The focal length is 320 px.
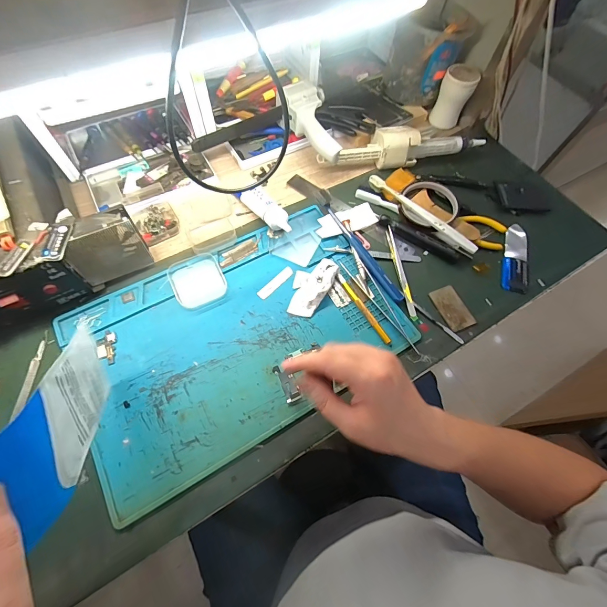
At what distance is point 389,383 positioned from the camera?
0.250m

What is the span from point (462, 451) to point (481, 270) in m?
0.265

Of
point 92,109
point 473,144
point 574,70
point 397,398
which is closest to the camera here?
point 397,398

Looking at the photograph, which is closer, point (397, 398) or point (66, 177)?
point (397, 398)

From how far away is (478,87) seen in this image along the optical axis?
1.718 ft

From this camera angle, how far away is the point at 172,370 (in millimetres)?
366

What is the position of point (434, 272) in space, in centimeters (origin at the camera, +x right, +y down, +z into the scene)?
(18.3, -4.4, 44.1)

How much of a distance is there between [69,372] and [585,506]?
47.5 cm

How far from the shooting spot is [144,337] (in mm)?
380

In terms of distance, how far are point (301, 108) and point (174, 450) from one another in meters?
0.497

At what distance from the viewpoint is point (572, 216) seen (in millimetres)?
509

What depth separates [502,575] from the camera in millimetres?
233

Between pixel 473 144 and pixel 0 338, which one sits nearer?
pixel 0 338

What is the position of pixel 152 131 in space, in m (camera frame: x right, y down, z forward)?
(-0.246, -0.280, 0.513)

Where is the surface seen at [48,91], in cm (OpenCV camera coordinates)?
(-31.6, -26.3, 39.2)

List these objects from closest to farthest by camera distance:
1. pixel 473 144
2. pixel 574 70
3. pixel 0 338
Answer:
1. pixel 0 338
2. pixel 473 144
3. pixel 574 70

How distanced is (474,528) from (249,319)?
1.719 ft

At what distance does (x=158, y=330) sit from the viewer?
385mm

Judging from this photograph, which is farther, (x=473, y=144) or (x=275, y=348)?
(x=473, y=144)

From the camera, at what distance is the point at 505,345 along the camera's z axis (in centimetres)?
127.8

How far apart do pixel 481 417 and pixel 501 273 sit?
889mm

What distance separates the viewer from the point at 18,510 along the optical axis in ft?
0.637

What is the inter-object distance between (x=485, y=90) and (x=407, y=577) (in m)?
0.667
